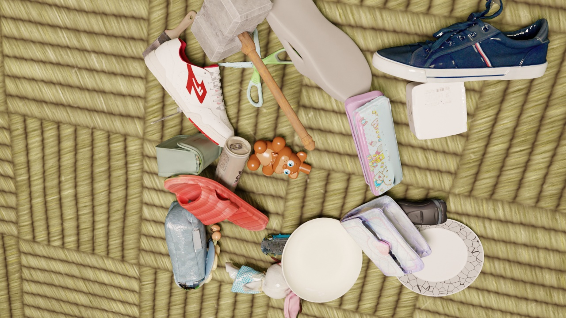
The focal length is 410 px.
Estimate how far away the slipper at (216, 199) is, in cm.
83.5
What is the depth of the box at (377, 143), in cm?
76.4
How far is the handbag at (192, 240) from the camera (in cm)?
90.6
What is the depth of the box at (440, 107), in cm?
77.2
